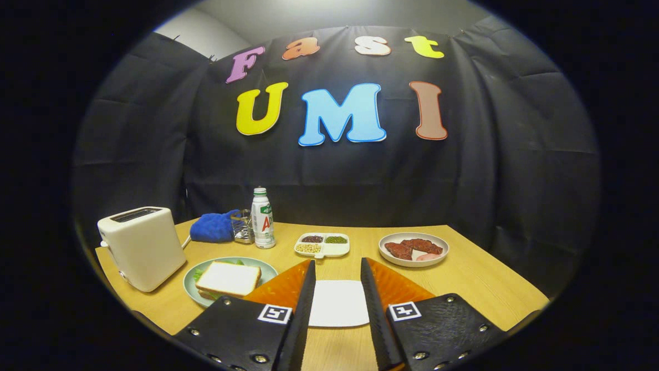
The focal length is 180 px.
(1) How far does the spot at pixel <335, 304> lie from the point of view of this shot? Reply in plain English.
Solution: I'd estimate 252mm.
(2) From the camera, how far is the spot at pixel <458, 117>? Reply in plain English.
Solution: Somewhere near 557mm.
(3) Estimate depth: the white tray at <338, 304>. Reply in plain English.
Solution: It's 251mm away.
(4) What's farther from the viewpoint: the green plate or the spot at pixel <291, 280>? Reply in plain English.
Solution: The green plate is the more distant one.
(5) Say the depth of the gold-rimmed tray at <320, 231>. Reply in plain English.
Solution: I can't answer that: there isn't a gold-rimmed tray in the photo.
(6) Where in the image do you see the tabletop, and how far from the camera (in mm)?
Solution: <477, 281>, 228mm
